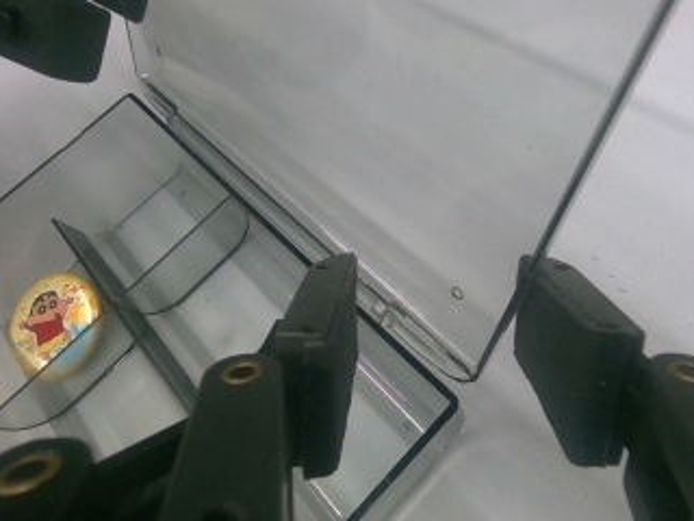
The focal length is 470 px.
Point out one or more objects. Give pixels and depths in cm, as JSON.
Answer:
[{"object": "badge", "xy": [57, 320], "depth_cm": 20.5}]

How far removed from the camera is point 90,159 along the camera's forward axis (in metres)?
0.206

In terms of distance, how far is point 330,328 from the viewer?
75mm

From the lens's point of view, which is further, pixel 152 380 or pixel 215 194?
pixel 215 194

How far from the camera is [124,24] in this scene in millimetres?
307

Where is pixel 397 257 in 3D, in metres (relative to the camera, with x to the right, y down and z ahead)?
(0.020, -0.001, 0.185)

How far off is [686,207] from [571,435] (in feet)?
0.430

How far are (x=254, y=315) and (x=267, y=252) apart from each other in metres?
0.028

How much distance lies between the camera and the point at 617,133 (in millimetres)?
181

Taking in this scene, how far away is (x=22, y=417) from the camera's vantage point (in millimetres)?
190

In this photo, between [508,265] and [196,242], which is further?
[196,242]

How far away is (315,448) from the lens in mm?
73

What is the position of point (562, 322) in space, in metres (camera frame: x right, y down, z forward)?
(0.036, 0.010, 0.075)

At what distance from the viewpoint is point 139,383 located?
0.636 ft

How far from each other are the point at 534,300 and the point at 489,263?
8.8 cm

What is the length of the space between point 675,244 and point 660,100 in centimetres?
6.5

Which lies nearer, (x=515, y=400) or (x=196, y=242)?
(x=515, y=400)

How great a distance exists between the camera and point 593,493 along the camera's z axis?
135mm
